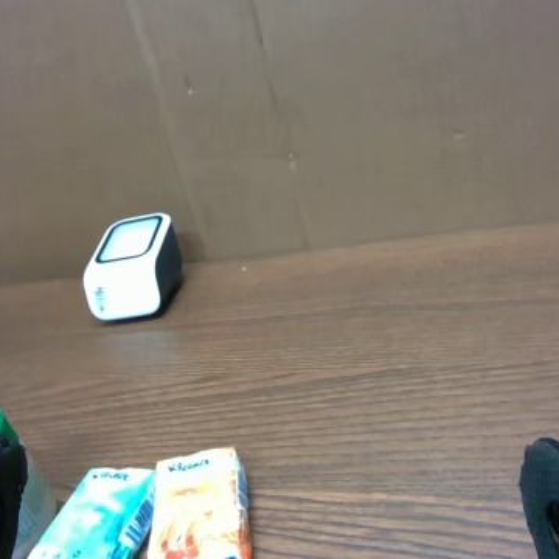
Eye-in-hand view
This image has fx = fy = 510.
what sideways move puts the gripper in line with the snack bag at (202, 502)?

Left: 4.7 centimetres

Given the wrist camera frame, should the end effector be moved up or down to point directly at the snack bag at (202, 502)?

Down

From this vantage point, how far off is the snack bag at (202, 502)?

28.8 centimetres

